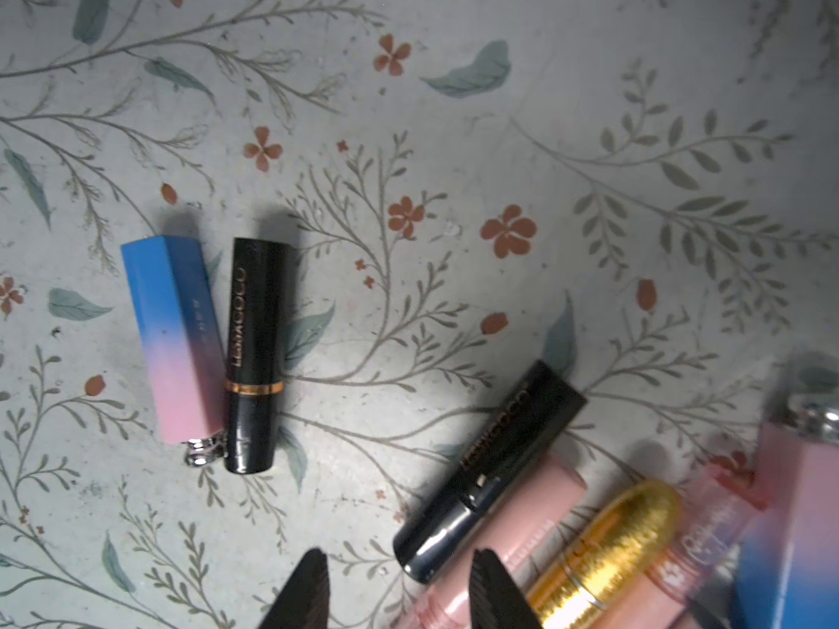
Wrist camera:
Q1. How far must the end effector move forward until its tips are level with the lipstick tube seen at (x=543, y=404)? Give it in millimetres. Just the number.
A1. 44

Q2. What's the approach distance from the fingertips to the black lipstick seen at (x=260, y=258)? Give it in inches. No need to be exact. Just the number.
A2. 3

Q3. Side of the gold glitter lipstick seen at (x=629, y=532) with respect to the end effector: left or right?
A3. right

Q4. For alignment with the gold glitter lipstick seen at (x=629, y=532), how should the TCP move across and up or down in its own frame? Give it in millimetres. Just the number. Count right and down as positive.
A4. (70, 22)

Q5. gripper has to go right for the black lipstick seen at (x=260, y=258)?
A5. no

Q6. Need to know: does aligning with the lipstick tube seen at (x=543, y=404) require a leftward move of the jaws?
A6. no

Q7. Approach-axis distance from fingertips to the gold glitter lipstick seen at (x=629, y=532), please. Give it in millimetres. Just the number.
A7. 29

